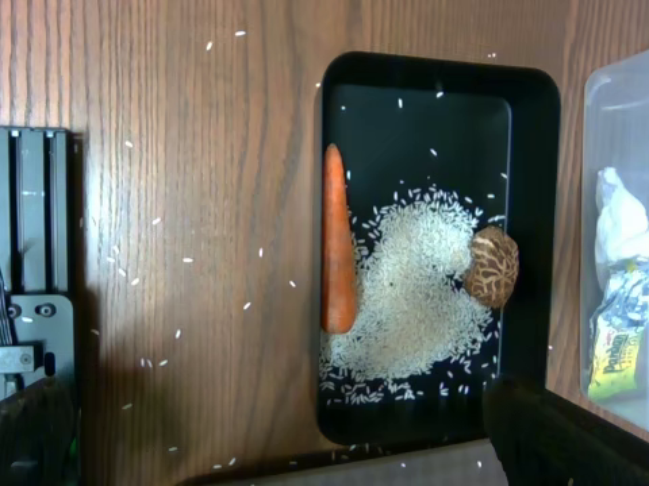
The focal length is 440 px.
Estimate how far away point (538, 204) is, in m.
0.340
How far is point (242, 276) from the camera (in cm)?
32.3
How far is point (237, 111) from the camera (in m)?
0.312
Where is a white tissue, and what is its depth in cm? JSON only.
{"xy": [629, 240], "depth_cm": 36.3}
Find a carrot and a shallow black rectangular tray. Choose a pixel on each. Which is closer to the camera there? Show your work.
Carrot: pixel (340, 289), depth ≈ 30.9 cm
Shallow black rectangular tray: pixel (487, 123), depth ≈ 35.1 cm
Comparison: 30.9 < 35.1
Closer to the camera: carrot
